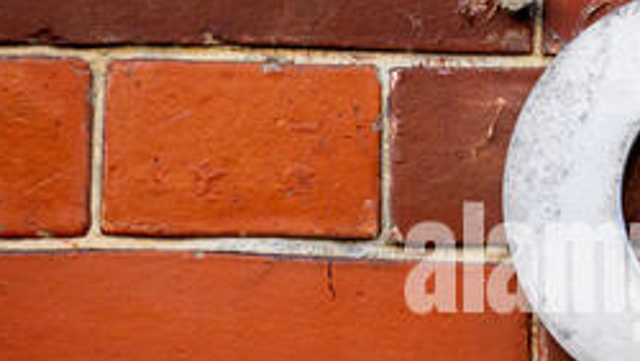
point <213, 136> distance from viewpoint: 66 cm
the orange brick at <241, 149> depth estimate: 66 cm
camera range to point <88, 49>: 67 cm
